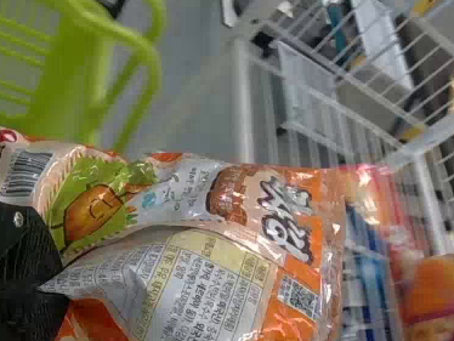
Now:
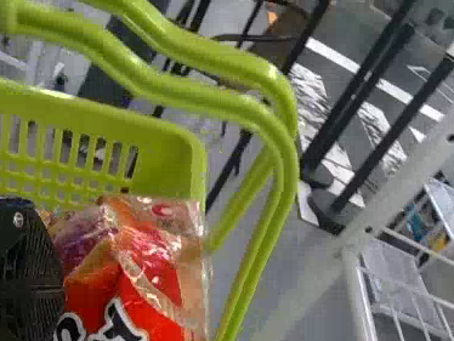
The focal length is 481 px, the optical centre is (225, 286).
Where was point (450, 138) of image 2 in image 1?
out of view
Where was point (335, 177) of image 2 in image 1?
out of view
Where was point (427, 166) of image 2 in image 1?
out of view
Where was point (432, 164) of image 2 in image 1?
out of view
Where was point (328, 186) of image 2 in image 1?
out of view
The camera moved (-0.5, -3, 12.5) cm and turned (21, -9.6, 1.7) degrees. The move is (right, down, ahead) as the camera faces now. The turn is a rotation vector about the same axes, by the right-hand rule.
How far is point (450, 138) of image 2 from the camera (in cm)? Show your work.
In image 1: out of view, so can't triangulate
Depth ≈ 27.9 cm
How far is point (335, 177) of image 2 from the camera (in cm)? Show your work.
In image 1: out of view, so can't triangulate
Depth ≈ 288.9 cm
